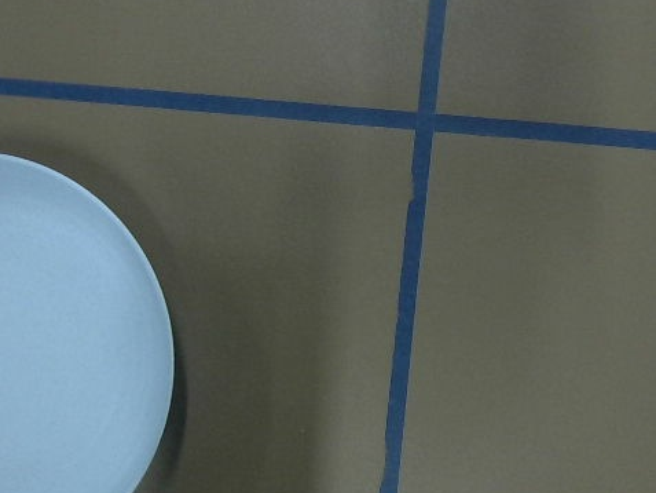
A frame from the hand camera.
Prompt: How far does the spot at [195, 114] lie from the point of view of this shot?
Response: 37.5 centimeters

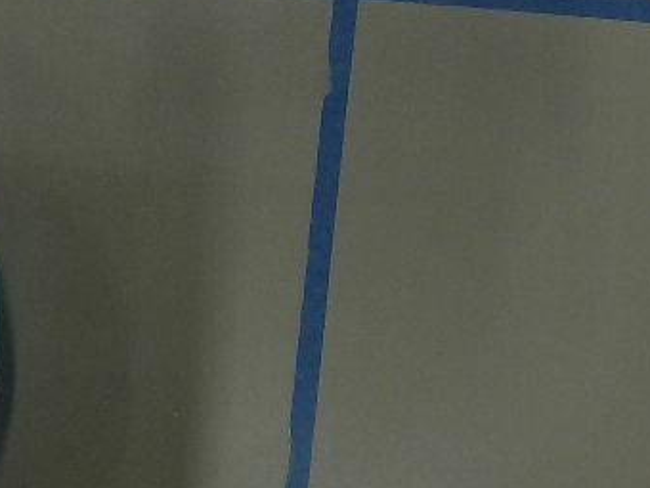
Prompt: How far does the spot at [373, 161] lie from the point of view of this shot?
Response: 35.9 centimeters

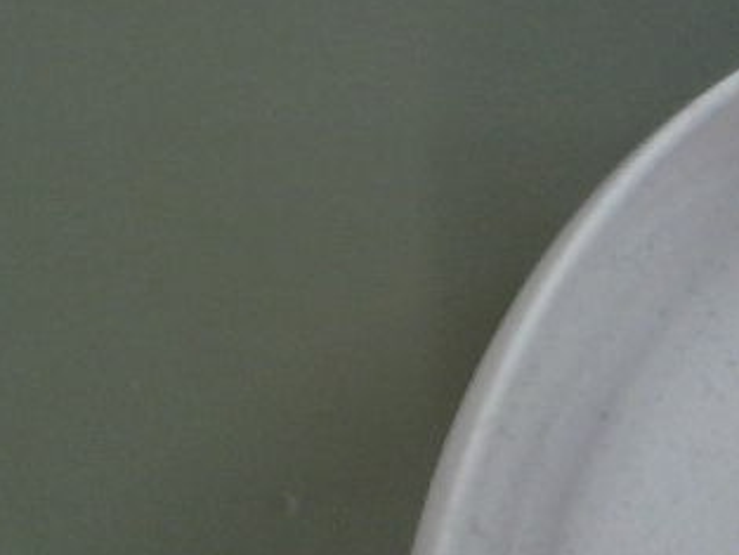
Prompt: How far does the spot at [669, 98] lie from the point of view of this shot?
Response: 25.1 centimeters

